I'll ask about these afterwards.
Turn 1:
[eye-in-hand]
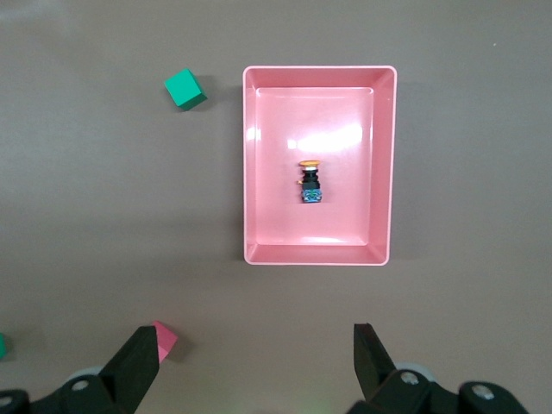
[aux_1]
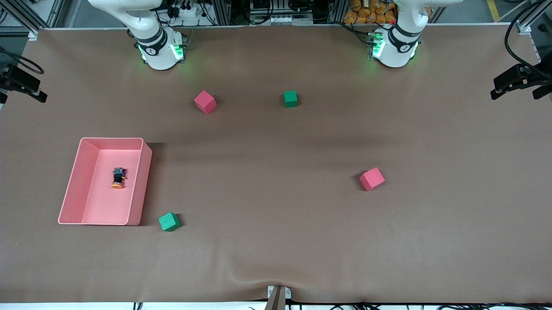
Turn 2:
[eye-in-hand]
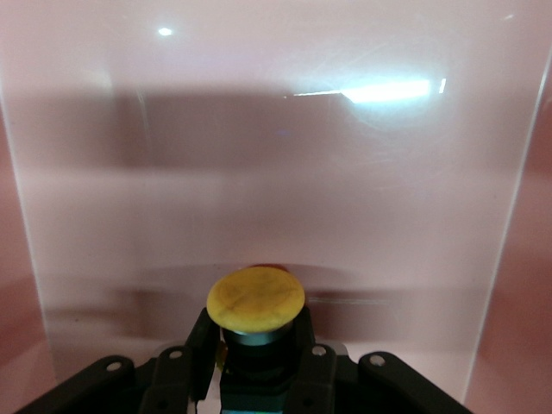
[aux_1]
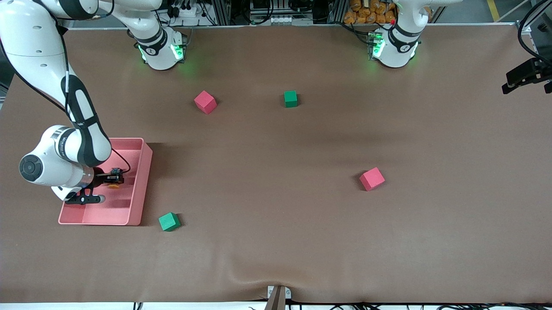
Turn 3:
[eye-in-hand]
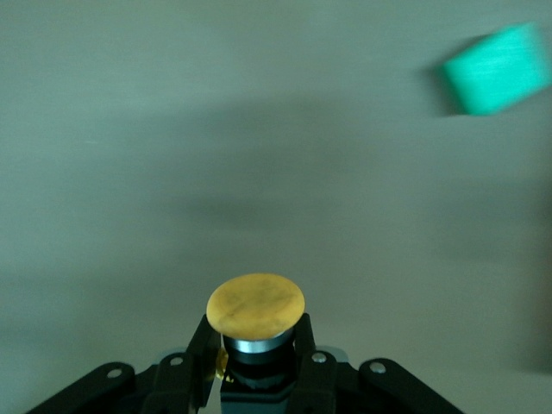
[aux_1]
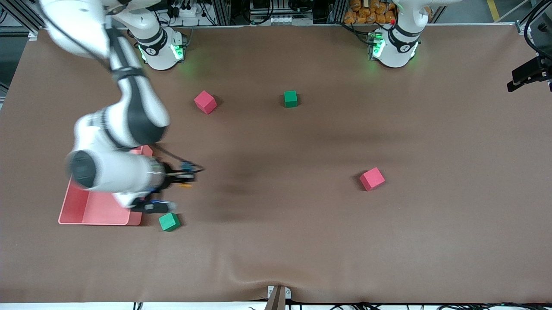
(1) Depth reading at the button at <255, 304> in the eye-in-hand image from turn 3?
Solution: Approx. 0.134 metres
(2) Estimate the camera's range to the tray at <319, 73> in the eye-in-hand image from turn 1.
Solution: Approx. 0.549 metres
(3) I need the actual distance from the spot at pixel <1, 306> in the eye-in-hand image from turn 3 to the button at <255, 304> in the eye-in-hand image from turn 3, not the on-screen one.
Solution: Approx. 0.581 metres
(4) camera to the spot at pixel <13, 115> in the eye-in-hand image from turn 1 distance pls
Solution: Approx. 0.638 metres
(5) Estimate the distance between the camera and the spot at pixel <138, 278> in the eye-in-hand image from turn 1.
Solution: Approx. 0.676 metres
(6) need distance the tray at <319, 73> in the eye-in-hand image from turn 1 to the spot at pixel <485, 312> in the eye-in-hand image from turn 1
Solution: Approx. 0.567 metres
